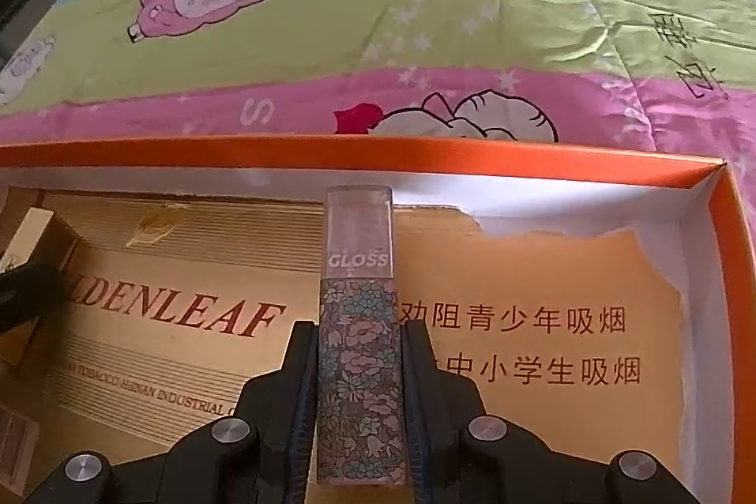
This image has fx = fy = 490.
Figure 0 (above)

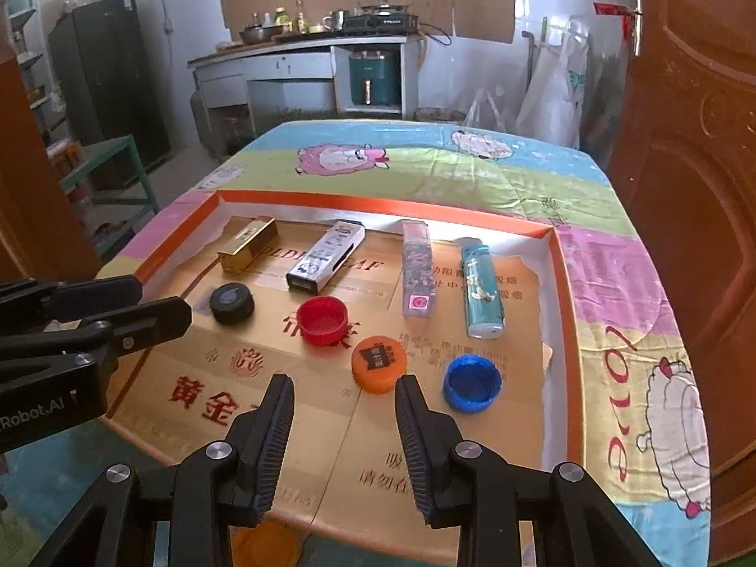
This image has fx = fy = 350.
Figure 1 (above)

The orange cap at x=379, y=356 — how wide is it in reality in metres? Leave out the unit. 0.029
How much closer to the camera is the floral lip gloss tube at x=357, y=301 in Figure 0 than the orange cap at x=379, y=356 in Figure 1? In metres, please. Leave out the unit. 0.059
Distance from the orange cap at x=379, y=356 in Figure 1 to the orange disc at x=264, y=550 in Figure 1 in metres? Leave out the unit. 0.114
